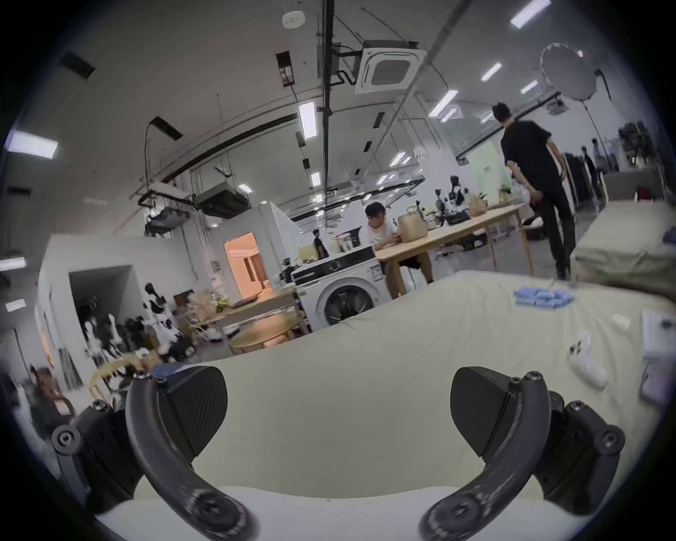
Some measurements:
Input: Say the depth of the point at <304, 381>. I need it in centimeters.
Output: Around 52.4 centimeters.
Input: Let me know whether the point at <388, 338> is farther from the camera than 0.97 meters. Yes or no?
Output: no
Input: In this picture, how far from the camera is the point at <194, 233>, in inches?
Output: That's 185.6 inches.
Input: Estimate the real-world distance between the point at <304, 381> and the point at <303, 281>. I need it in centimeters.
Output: Around 82.1 centimeters.
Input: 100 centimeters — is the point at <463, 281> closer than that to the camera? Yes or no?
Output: yes
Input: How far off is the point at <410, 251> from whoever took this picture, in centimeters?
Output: Roughly 129.9 centimeters.
